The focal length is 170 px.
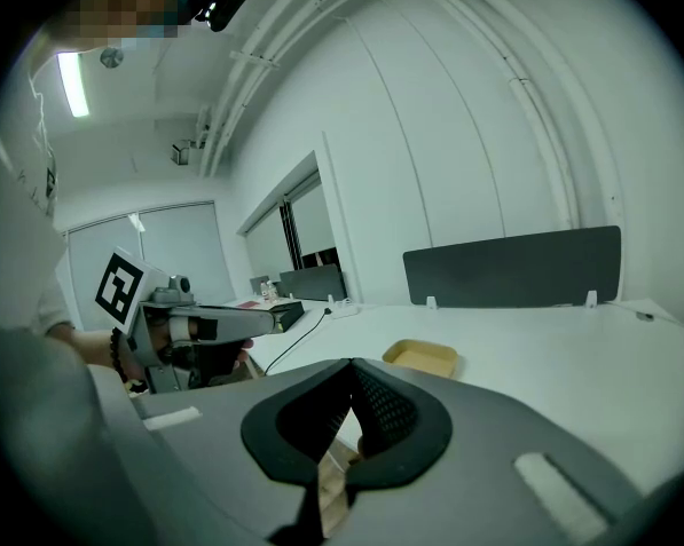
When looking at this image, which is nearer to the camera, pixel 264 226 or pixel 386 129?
pixel 386 129

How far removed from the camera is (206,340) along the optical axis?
13.5cm

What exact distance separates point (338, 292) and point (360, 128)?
3.109 feet

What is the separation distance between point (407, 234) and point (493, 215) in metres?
0.374

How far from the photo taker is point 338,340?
2.051 ft

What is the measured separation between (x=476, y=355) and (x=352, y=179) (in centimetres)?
96.6

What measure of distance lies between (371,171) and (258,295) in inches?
80.44

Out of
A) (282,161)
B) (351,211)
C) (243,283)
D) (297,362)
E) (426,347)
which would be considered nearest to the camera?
(426,347)

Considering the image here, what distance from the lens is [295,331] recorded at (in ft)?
2.622

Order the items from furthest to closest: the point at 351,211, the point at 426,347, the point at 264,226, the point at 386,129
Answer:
the point at 264,226, the point at 351,211, the point at 386,129, the point at 426,347

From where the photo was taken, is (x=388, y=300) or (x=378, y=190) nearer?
(x=378, y=190)

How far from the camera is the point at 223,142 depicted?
1.682m

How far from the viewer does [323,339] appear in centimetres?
66.5

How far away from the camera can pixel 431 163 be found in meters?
0.612

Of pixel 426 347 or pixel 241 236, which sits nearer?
pixel 426 347

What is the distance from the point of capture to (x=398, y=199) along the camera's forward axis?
75.7 cm

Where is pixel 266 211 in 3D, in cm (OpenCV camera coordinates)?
(-92.7, -75.5, 197.2)

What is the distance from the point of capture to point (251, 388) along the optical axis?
0.060 metres

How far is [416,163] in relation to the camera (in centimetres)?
65.4

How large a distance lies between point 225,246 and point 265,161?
1.581 meters

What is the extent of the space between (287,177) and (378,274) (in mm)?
1108

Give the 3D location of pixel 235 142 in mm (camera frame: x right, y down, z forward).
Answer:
(-1673, -2025, 2094)

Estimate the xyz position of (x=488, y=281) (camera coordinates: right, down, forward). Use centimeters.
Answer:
(50.0, 2.6, 48.0)
